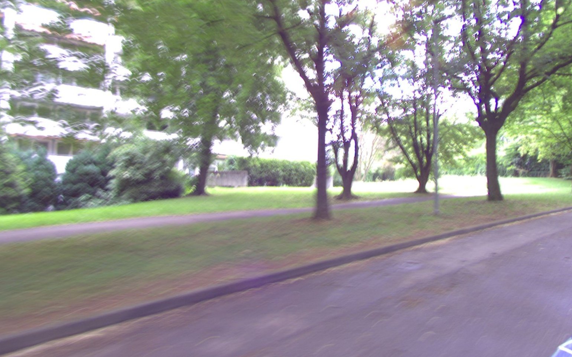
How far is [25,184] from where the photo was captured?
1808 centimetres

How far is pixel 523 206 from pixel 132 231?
12.9 metres

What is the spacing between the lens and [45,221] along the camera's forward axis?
35.4ft

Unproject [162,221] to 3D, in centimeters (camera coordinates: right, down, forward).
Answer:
(-384, 127, 1141)

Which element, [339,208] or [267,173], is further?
[267,173]

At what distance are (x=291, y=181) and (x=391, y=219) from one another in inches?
881

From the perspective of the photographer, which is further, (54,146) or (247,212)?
(54,146)

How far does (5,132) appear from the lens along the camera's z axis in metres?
9.19

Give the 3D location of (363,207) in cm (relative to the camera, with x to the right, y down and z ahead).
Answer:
(321, 114, 1538)

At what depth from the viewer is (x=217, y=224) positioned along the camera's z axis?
32.4ft

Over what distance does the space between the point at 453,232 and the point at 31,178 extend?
19462 mm

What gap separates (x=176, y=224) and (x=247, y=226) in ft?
8.91

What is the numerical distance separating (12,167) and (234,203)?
418 inches

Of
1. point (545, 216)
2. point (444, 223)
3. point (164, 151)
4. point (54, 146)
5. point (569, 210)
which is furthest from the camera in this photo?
point (54, 146)

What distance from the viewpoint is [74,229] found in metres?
9.89

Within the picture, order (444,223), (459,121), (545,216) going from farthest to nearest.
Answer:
(459,121) → (545,216) → (444,223)

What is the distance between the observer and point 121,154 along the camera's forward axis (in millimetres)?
20430

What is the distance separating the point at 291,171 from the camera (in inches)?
1271

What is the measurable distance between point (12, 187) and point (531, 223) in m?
20.9

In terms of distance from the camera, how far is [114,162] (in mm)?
21845

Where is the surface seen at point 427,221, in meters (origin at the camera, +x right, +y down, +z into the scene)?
(3.60, 1.04, 9.54)

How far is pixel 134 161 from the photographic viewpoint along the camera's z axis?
65.8ft
